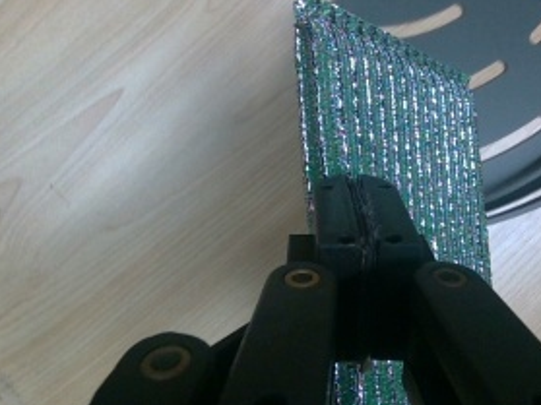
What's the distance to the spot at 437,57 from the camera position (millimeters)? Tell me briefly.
Around 227 millimeters.

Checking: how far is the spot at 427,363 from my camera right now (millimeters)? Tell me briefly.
Close to 70 millimeters.

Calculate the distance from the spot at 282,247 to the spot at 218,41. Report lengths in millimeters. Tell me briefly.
Best guess: 118 millimeters.

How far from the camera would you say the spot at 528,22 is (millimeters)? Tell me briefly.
Maybe 226 millimeters.

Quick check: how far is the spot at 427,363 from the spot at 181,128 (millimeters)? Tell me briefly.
Around 192 millimeters, point to point.

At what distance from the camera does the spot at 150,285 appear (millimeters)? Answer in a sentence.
The camera is 237 millimeters from the spot at 150,285.

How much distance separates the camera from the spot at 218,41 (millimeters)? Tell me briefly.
232 millimeters, roughly.

